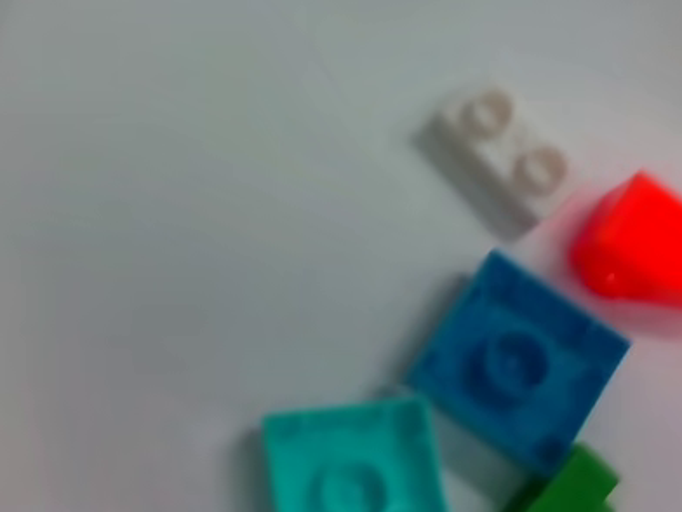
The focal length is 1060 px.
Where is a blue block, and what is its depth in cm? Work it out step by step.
Position in the image: (515, 364)
Edge pixels: (447, 315), (588, 411)
Span in the image = √((588 − 447)² + (411 − 315)²) = 171 px
Actual span ≈ 3.1 cm
Distance from the camera = focal length × actual span / span in the image = 1060 × 3.1 / 171 = 19.2 cm
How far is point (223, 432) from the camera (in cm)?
20.6
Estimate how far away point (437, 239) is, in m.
0.22
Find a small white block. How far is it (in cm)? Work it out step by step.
Position in the image: (512, 161)
Edge pixels: (452, 97), (555, 210)
Span in the image = √((555 − 452)² + (210 − 97)²) = 153 px
Actual span ≈ 3.1 cm
Distance from the camera = focal length × actual span / span in the image = 1060 × 3.1 / 153 = 21.5 cm
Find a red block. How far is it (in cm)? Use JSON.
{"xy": [648, 246], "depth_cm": 20.8}
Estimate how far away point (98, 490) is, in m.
0.20
